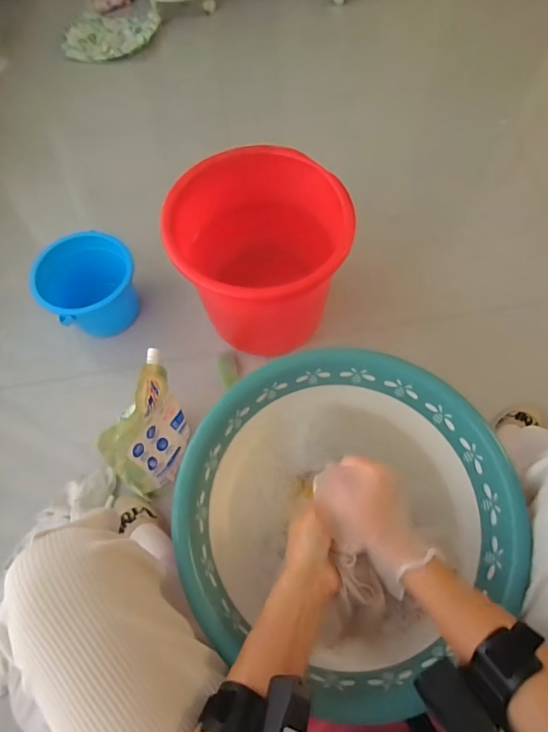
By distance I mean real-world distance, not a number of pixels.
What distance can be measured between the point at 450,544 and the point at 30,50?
1.952 m

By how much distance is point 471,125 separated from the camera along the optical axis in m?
1.979

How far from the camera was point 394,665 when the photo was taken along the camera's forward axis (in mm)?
438

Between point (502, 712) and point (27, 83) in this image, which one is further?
point (27, 83)

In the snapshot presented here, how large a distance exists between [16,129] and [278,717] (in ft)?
6.081

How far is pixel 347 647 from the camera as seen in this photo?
468 millimetres

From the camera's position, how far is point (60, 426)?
3.517 feet

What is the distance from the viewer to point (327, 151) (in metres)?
1.915

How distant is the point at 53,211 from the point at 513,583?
1.828 meters

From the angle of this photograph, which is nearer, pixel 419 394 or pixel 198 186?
pixel 419 394

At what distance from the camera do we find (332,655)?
1.504 feet

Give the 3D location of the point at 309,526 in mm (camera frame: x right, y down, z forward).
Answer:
(35, 161, 428)

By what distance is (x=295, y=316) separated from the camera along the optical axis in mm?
902

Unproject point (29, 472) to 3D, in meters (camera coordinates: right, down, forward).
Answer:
(-0.562, 0.246, 1.005)

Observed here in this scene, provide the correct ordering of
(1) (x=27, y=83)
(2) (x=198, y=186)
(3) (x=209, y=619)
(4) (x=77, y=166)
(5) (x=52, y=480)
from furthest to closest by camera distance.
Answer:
(4) (x=77, y=166), (1) (x=27, y=83), (5) (x=52, y=480), (2) (x=198, y=186), (3) (x=209, y=619)

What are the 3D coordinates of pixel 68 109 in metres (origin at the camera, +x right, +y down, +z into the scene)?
(-0.752, -0.932, 1.630)

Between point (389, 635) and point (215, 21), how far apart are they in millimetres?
2033

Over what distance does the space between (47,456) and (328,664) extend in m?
0.838

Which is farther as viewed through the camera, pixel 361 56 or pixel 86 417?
pixel 361 56

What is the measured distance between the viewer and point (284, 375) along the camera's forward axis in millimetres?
543

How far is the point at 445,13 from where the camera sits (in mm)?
1804

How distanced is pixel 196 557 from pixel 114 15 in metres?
1.970

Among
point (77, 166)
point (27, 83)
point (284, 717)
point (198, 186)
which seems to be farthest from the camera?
point (77, 166)
